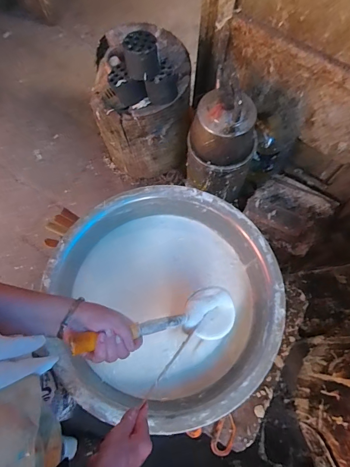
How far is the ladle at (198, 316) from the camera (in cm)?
54.8
